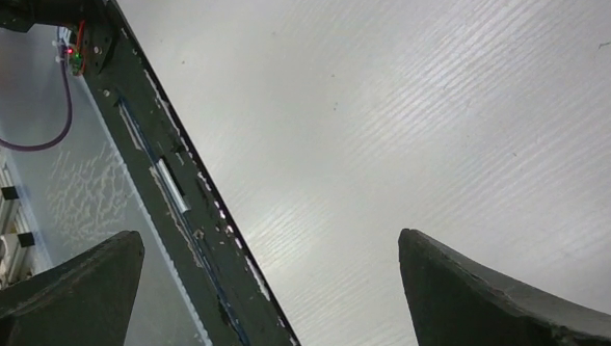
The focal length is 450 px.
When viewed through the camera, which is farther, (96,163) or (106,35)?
(96,163)

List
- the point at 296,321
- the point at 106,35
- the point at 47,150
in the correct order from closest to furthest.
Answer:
the point at 296,321, the point at 106,35, the point at 47,150

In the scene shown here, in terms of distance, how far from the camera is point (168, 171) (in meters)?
0.491

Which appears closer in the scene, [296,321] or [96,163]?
[296,321]

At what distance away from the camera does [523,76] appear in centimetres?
25.9

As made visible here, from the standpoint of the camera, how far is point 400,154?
31.1 cm

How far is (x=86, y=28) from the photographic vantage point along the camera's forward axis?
559 mm

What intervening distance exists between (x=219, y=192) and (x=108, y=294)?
325 millimetres

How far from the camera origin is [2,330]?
0.070m

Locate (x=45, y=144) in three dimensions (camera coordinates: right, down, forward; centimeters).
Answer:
(-41.5, -4.5, 68.7)

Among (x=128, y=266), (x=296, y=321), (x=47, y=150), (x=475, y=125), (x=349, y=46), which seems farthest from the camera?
(x=47, y=150)

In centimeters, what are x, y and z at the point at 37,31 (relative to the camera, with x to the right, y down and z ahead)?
(-42.3, -22.4, 68.3)

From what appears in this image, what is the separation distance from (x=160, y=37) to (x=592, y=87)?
39.6 cm

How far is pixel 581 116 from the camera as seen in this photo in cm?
24.3

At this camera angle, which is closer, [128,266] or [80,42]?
[128,266]

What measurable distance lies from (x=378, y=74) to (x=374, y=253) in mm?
127

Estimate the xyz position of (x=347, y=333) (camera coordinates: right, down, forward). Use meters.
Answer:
(0.033, 0.127, 0.355)

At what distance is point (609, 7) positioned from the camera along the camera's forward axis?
232 millimetres

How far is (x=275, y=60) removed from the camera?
1.225 ft

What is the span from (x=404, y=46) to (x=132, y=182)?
37.8cm

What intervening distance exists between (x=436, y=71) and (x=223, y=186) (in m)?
0.230

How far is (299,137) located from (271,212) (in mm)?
74

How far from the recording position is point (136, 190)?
537 mm
